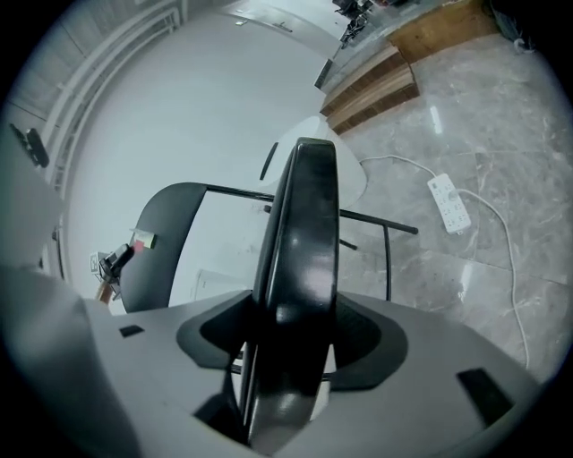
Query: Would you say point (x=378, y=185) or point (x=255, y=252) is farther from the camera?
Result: In this photo, of point (x=378, y=185) and point (x=255, y=252), the more distant one is point (x=255, y=252).
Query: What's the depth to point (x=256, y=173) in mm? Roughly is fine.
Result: Point (x=256, y=173) lies at roughly 1148 millimeters from the camera.
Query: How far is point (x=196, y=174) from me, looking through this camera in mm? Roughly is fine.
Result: In camera coordinates, point (x=196, y=174) has a depth of 973 millimeters.
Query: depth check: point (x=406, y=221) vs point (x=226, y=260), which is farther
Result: Of point (x=406, y=221) and point (x=226, y=260), the more remote from the camera is point (x=226, y=260).
